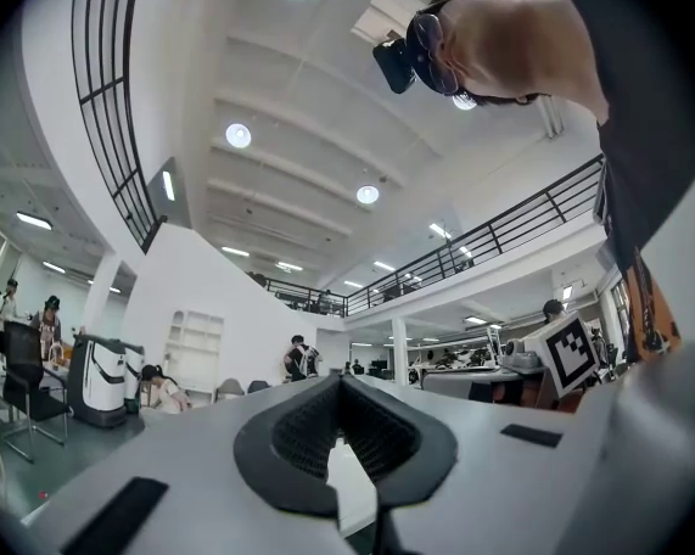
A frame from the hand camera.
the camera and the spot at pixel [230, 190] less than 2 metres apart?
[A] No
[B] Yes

[A] No

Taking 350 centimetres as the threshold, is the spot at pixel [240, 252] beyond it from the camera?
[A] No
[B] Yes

[B] Yes

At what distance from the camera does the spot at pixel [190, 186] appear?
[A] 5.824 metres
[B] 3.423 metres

[B] 3.423 metres

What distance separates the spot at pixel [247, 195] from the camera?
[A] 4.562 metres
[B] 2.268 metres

[A] 4.562 metres

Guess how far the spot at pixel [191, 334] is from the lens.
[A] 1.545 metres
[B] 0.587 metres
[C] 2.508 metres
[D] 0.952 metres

[C] 2.508 metres

